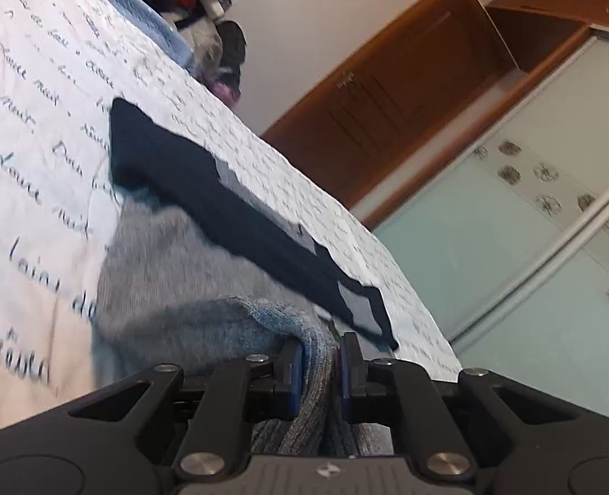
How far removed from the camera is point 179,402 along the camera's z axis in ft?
0.28

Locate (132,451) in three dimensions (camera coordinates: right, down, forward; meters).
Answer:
(-0.029, 0.034, 0.059)

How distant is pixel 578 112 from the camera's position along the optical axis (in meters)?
1.45

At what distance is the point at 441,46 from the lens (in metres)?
2.58

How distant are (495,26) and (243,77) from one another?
1.86 metres

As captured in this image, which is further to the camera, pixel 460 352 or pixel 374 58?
pixel 374 58

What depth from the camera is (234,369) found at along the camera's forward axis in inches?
3.64

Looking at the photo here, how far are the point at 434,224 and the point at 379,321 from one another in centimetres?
123.1

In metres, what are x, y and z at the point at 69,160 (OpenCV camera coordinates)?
(-0.172, -0.063, 0.267)

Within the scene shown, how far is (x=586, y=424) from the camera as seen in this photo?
0.06 meters

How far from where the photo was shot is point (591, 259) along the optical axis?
3.611ft

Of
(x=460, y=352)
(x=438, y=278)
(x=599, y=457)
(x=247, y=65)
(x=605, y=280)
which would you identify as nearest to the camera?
(x=599, y=457)

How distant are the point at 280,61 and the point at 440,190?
1396mm

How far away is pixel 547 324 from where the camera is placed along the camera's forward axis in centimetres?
111.6

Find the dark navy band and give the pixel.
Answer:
[231, 205]

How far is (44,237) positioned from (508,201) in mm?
1604

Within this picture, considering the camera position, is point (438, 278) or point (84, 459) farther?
point (438, 278)

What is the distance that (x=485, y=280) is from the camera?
4.518 feet

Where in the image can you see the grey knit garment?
[175,283]
